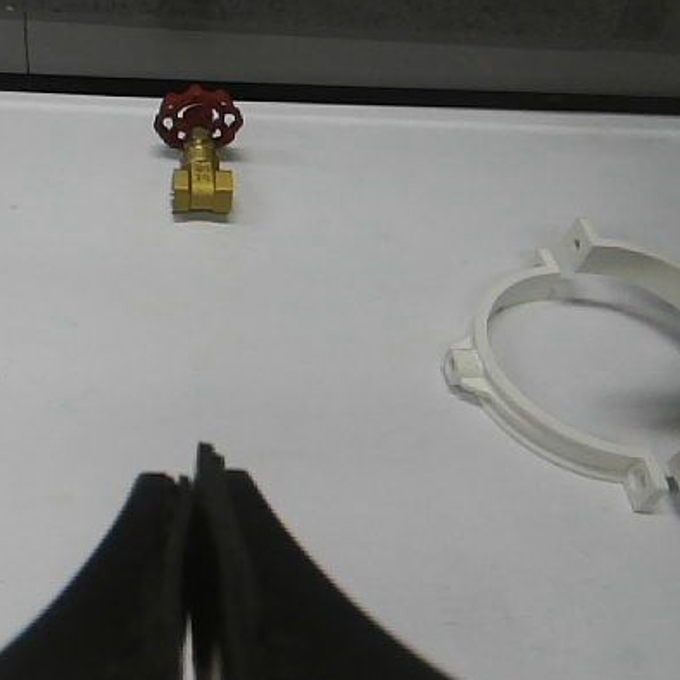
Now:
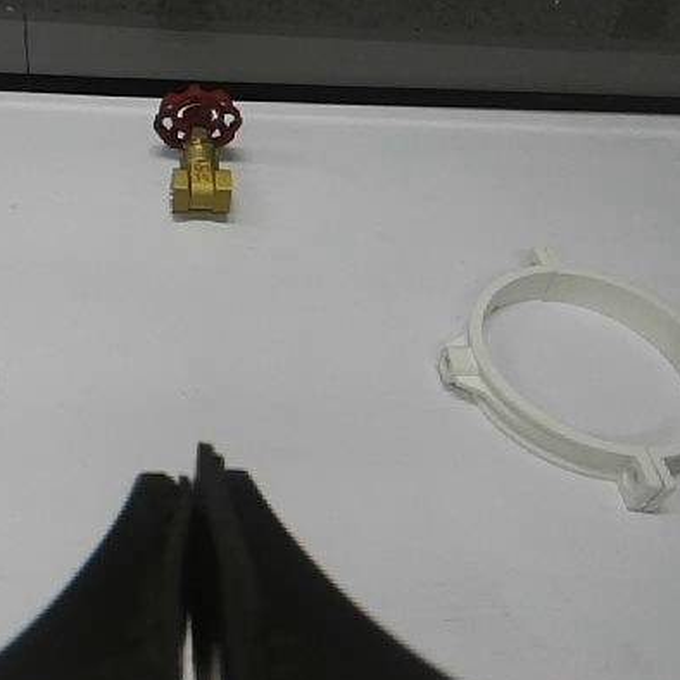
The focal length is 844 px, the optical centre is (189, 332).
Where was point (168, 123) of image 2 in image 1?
[168, 123]
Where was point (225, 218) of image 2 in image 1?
[225, 218]
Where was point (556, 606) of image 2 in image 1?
[562, 609]
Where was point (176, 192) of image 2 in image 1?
[177, 192]
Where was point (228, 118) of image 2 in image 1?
[229, 118]
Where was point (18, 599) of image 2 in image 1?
[19, 603]
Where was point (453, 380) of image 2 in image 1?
[458, 382]
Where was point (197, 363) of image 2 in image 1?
[199, 364]
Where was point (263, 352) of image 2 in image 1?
[265, 354]
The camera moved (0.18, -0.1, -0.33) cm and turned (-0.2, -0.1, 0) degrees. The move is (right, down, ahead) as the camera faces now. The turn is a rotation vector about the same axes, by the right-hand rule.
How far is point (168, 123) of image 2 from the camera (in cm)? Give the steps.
Same point in image 1: (168, 123)
Lens distortion: small
Without the rotation = (168, 123) rotated by (0.2, 0.1, 0) degrees = (169, 120)
Disparity in y = 120 - 123 = -3 px, too small to triangulate
Depth by eye ≈ 51.9 cm
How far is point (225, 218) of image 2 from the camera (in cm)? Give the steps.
Same point in image 1: (225, 218)
Lens distortion: small
Without the rotation = (225, 218) rotated by (0.2, 0.1, 0) degrees = (226, 215)
Disparity in y = 215 - 218 = -3 px, too small to triangulate
Depth by eye ≈ 49.4 cm
